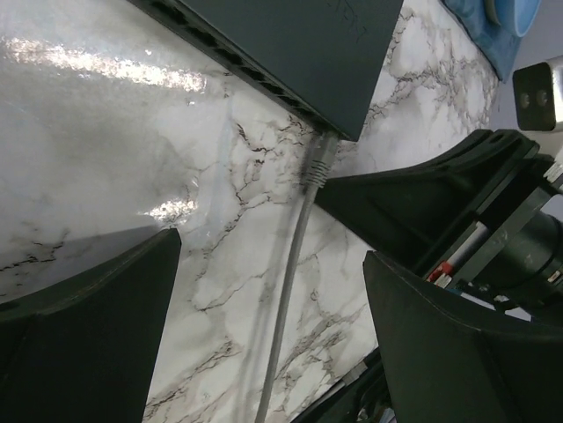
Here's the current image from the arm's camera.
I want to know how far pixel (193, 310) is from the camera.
approximately 18.1cm
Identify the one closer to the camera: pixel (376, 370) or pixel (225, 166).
pixel (225, 166)
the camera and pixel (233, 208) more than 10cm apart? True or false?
true
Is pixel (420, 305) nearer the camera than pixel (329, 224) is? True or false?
true
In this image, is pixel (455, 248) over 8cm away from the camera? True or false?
true
